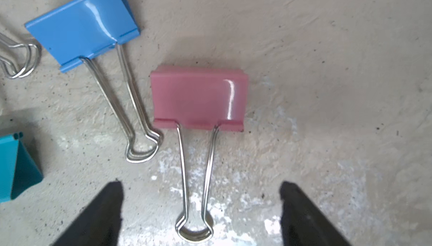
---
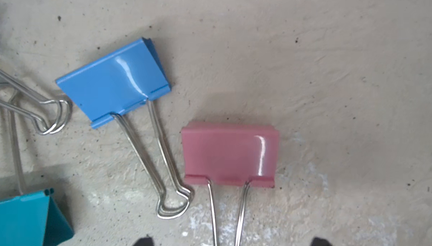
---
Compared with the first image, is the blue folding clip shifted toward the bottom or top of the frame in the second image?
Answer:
Bottom.
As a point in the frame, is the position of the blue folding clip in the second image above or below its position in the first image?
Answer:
Below.
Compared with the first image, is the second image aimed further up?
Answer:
Yes.
